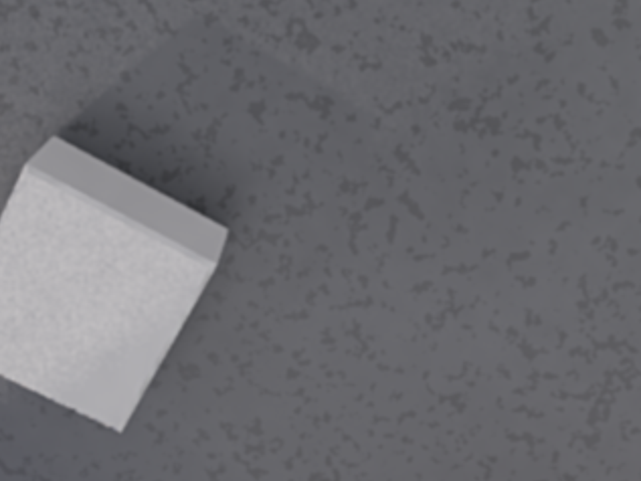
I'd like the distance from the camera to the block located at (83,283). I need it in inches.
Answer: 6.4 in
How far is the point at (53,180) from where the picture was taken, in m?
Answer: 0.158 m
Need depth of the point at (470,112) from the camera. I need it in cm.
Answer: 16.8 cm
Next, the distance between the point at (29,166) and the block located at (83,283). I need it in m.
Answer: 0.020 m
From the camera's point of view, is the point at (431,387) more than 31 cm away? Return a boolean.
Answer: false
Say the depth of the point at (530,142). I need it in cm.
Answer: 17.0 cm
